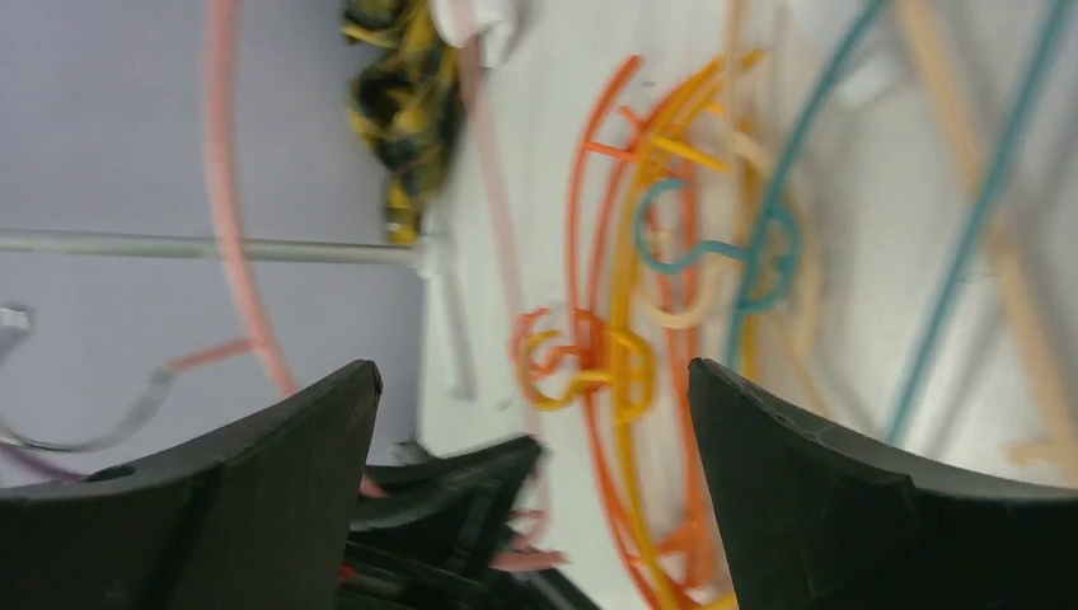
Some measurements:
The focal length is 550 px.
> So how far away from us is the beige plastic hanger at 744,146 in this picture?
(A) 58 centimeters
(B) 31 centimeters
B
